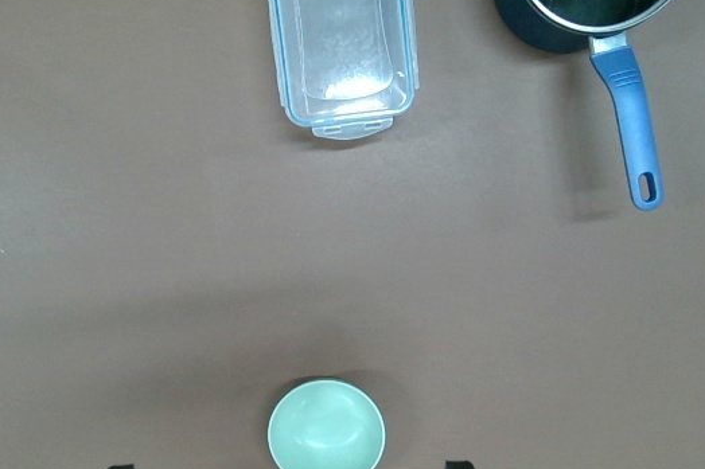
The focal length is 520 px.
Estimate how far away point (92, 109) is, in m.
0.599
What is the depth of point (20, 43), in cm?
59.0
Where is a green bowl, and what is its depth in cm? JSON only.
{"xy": [327, 429], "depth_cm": 64.3}
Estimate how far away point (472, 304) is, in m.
0.621
